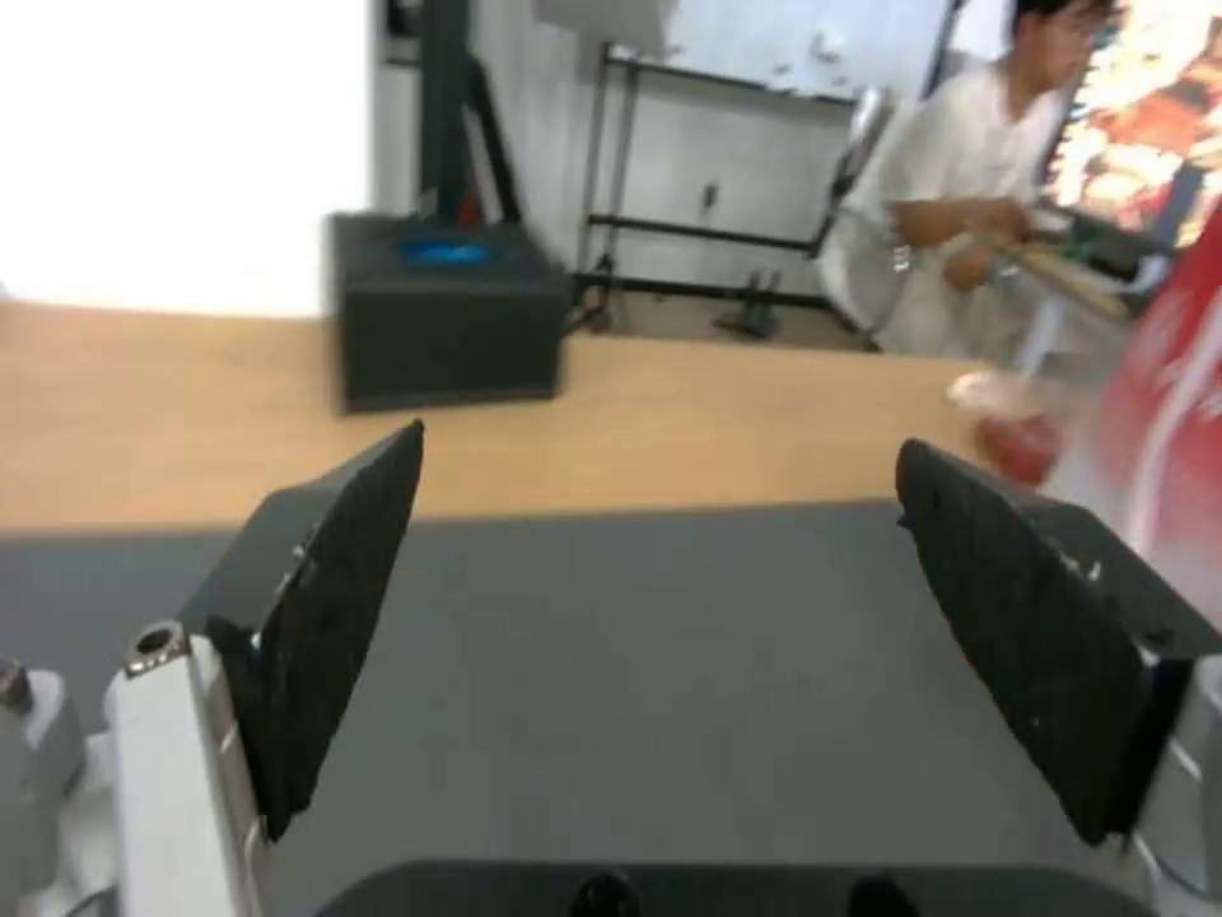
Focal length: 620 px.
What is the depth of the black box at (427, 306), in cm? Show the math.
Actual span ≈ 19.6 cm
Edges: (335, 313), (571, 296)
Span in the image = √((571 - 335)² + (313 - 296)²) = 237 px
Depth = focal length · actual span / span in the image = 620 · 19.6 / 237 = 51.3 cm
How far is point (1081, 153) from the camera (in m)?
1.307
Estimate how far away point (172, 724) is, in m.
0.067
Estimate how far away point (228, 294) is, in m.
0.604
